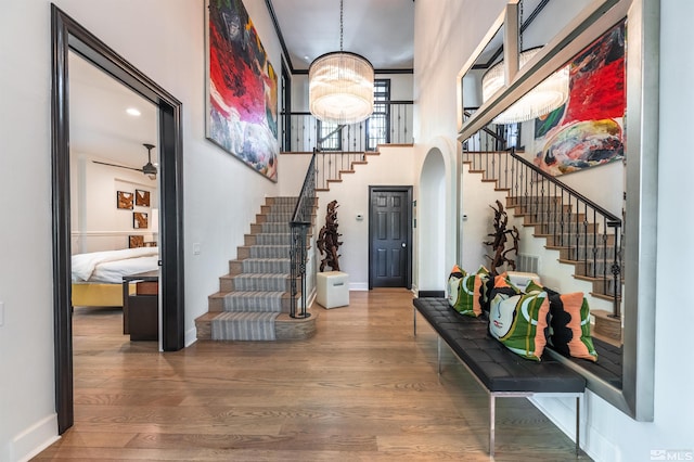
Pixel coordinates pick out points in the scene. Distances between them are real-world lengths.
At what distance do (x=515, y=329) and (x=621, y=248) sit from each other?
0.77 metres

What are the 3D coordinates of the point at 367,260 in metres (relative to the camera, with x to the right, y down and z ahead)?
(0.43, 0.63, 6.20)

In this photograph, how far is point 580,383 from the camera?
158 cm

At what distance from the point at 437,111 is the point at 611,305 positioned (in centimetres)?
361

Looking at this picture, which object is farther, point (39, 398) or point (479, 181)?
point (479, 181)

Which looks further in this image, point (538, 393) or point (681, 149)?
point (538, 393)

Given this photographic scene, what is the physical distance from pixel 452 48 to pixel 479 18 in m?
0.76

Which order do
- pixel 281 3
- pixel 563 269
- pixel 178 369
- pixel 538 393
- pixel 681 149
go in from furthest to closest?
1. pixel 281 3
2. pixel 178 369
3. pixel 563 269
4. pixel 538 393
5. pixel 681 149

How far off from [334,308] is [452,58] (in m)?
3.89

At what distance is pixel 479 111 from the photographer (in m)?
3.02

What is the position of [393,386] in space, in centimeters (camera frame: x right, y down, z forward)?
(37, 123, 232)

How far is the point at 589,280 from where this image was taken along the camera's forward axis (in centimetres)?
173

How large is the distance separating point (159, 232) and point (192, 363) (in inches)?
52.0

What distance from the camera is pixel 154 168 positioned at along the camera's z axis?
6039mm

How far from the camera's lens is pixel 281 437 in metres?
1.77

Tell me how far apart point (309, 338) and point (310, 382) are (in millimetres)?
952

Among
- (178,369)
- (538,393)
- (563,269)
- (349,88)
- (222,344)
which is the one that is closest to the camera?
(538,393)

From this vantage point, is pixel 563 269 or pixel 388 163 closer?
pixel 563 269

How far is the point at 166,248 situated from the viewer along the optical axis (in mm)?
2951

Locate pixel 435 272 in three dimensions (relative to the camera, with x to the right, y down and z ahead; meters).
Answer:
(1.59, 0.75, 5.27)

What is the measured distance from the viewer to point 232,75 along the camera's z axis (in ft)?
13.3

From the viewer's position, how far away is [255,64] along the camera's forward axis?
490 cm

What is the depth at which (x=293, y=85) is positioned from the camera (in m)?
8.28
